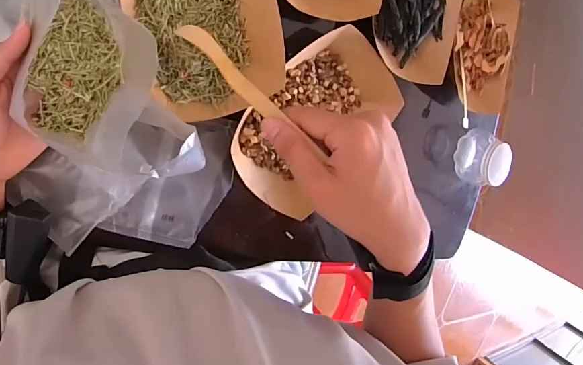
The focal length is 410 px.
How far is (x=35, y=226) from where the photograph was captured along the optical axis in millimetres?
276

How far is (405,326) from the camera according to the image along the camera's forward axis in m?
0.328

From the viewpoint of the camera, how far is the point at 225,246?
410 millimetres

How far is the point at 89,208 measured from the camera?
31.4cm

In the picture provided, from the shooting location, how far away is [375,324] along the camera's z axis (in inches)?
14.24

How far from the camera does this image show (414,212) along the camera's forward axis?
11.21 inches

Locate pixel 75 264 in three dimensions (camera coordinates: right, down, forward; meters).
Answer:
(-0.198, 0.083, 0.345)

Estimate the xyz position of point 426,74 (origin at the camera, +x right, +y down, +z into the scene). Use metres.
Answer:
(0.148, -0.107, 0.413)

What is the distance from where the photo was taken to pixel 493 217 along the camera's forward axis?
1639mm

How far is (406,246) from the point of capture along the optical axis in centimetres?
28.2

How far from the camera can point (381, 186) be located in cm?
26.7
